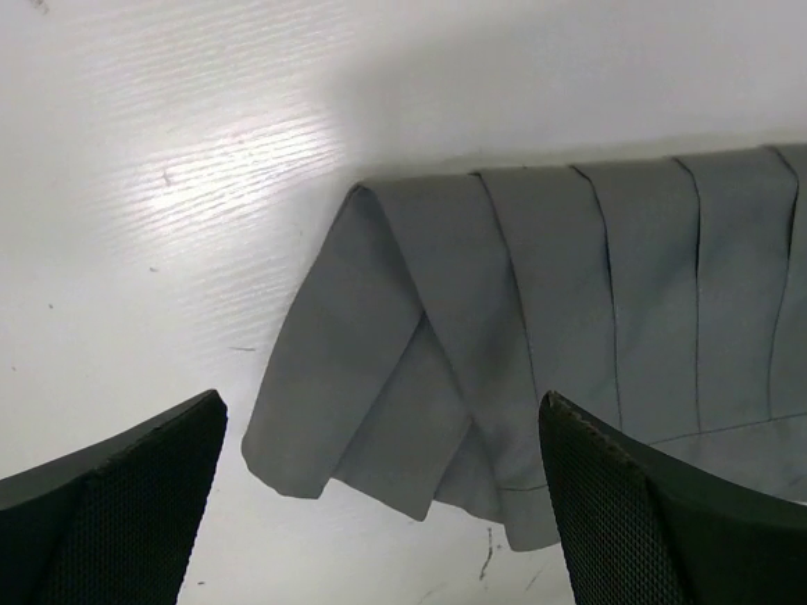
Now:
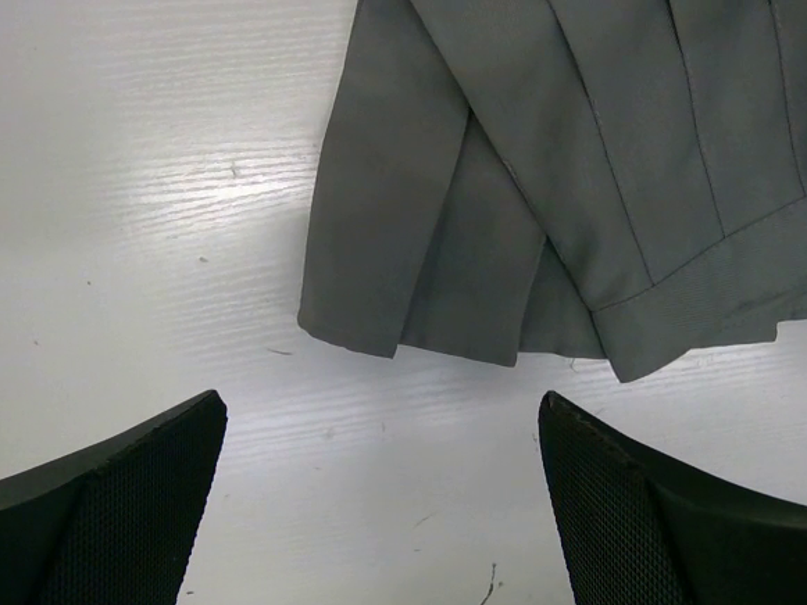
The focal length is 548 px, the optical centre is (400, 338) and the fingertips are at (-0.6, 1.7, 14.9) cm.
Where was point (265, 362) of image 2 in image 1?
[233, 361]
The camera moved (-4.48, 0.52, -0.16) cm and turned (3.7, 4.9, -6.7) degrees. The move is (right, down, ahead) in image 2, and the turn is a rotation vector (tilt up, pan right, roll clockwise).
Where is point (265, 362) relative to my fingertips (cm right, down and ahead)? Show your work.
Same point in image 1: (233, 361)
Lens distortion: small
Without the rotation = (233, 361) rotated by (-3.7, -4.9, 6.7) degrees = (176, 375)
Disparity in x = 176 - 265 = -89 px
Pixels from centre = 176 - 400 = -224 px
Depth = (focal length · move right - pixels from centre · move ahead) / disparity = (548 · (-4.48) - (-224) · (-0.16)) / (-89) = (-2455.04 - 35.84) / (-89) = -2490.88 / (-89) = 28.0 cm
Right of the camera = (x - centre x) · depth / focal length = (265 - 400) · 28.0 / 548 = -6.9 cm
Down from the camera = (y - centre y) · depth / focal length = (362 - 338) · 28.0 / 548 = 1.2 cm
Offset = (right, down, depth) - fingertips = (-6.9, 1.2, 28.0) - (-0.6, 1.7, 14.9) = (-6.3, -0.5, 13.1) cm
Between the fingers? no
